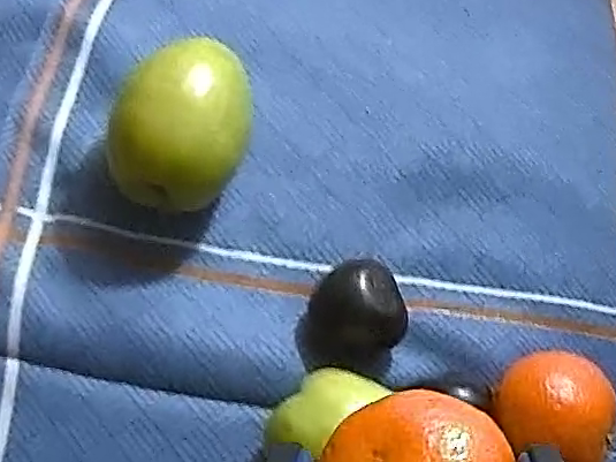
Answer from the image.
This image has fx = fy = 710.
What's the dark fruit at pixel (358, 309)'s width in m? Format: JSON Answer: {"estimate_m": 0.026}
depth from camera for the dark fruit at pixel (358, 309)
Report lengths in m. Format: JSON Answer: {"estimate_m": 0.186}
